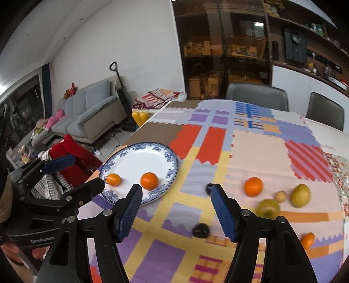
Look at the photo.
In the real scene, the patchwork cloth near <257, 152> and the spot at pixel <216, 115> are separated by twenty-five centimetres, point to point.
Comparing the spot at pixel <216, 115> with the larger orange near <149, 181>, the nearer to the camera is the larger orange near <149, 181>.
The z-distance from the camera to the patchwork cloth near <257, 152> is thirty-three centimetres.
